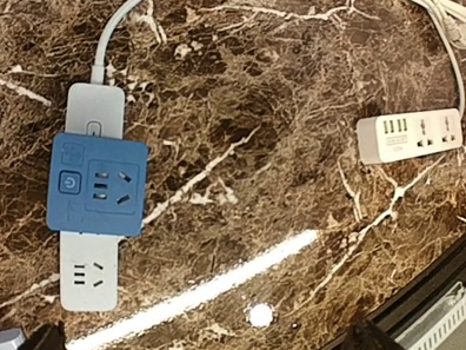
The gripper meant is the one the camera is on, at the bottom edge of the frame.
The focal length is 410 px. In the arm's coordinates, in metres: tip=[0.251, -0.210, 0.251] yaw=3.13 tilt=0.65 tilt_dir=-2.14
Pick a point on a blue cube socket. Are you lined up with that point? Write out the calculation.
Blue cube socket: at (98, 173)
Where the gripper would land if lowered straight down: (104, 239)
Gap right in the image ≈ -0.010 m
Gap up in the image ≈ 0.048 m
Image right, in the arm's axes = (cos(yaw), sin(yaw)) = (cos(3.13), sin(3.13)) = (-1.000, 0.012)
Image up, in the arm's axes = (-sin(yaw), cos(yaw)) = (-0.012, -1.000)
Move = gap right · image right + gap up · image up = -0.010 · (-1.000, 0.012) + 0.048 · (-0.012, -1.000) = (0.009, -0.048) m
Goal = tip + move = (0.251, -0.210) + (0.009, -0.048) = (0.260, -0.258) m
Distance to move = √(0.009² + (-0.048)²) = 0.049 m
Lined up (within 0.02 m)? 0.049 ≥ 0.02, so no
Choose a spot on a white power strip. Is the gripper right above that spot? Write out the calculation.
White power strip: at (412, 134)
Where the gripper would land if lowered straight down: (104, 239)
Gap right in the image ≈ 0.321 m
Gap up in the image ≈ 0.087 m
Image right, in the arm's axes = (cos(yaw), sin(yaw)) = (cos(3.13), sin(3.13)) = (-1.000, 0.012)
Image up, in the arm's axes = (-sin(yaw), cos(yaw)) = (-0.012, -1.000)
Move = gap right · image right + gap up · image up = 0.321 · (-1.000, 0.012) + 0.087 · (-0.012, -1.000) = (-0.322, -0.083) m
Goal = tip + move = (0.251, -0.210) + (-0.322, -0.083) = (-0.071, -0.293) m
Distance to move = √((-0.322)² + (-0.083)²) = 0.333 m
Lined up (within 0.02 m)? 0.333 ≥ 0.02, so no
